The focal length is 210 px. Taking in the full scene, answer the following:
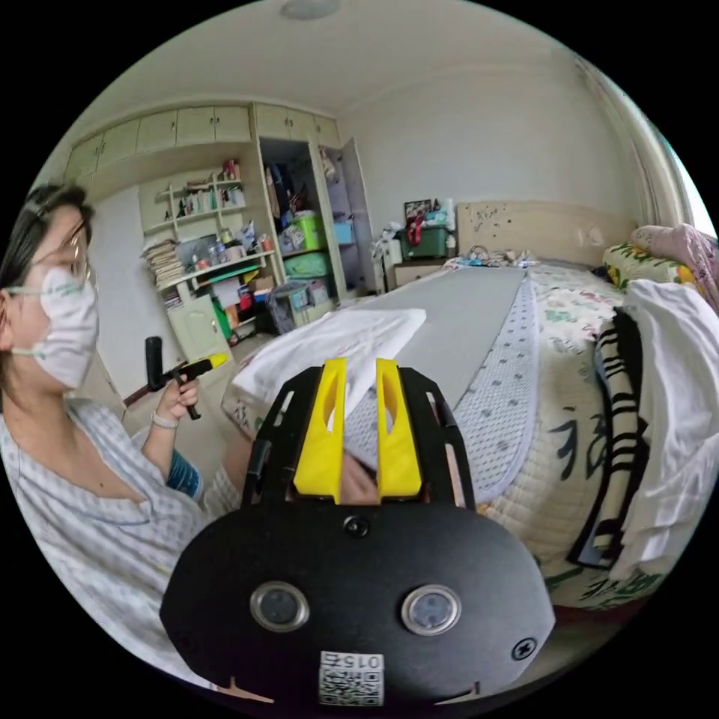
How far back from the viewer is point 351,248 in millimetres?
2836

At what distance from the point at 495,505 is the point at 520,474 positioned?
1.76 inches

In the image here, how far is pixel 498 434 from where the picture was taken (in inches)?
7.80

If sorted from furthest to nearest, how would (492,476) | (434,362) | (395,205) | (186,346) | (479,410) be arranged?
1. (395,205)
2. (186,346)
3. (434,362)
4. (479,410)
5. (492,476)

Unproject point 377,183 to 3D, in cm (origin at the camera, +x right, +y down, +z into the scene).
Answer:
(27.1, -236.6, 213.5)

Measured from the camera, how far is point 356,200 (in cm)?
241.9

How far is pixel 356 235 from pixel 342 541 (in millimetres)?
3327

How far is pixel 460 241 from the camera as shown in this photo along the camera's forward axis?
1.931m

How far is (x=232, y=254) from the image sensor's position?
1.777 meters

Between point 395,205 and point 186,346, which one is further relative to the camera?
point 395,205

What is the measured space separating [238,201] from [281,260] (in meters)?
1.029

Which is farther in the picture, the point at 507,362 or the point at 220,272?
the point at 220,272

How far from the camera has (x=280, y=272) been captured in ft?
7.029

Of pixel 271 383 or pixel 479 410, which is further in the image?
pixel 271 383

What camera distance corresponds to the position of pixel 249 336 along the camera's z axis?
2.469 metres

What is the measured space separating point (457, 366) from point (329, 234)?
263.1 cm

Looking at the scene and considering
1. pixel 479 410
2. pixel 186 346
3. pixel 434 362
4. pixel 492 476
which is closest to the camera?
pixel 492 476

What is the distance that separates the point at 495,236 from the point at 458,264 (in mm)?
695

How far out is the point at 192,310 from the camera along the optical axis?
158.4 centimetres

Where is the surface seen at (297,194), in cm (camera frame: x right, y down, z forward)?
(-74.6, -220.7, 214.1)

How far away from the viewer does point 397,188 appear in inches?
80.71

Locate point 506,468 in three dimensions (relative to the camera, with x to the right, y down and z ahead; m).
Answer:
(0.152, 0.102, 0.169)

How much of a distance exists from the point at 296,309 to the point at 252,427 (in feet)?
6.192
